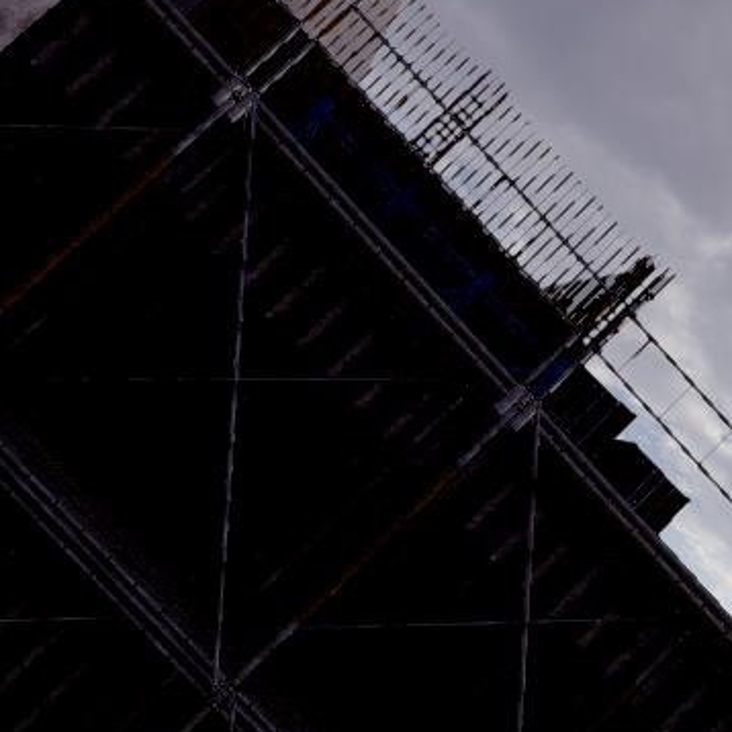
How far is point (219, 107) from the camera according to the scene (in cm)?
589

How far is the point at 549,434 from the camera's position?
6.68 meters

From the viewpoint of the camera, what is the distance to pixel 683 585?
7.00 metres

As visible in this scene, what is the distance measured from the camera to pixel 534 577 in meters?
8.44

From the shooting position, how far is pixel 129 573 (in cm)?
608

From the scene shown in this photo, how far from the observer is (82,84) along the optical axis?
7103mm

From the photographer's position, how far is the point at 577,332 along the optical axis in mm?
6713

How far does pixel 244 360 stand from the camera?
7.73 metres

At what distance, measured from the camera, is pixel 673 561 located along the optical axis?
6.99 meters
